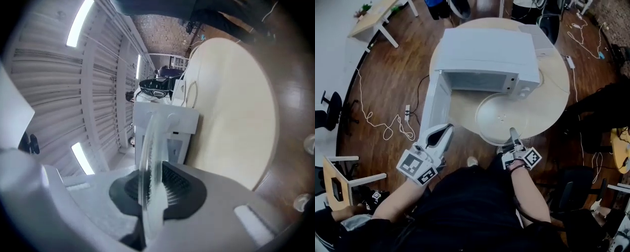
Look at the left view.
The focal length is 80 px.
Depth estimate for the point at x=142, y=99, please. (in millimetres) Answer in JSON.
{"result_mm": 1075}
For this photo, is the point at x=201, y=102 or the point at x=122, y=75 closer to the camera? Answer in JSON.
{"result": "point at x=201, y=102"}
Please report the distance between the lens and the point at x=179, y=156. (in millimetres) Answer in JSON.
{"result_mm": 250}
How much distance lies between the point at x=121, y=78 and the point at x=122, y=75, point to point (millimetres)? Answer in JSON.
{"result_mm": 138}
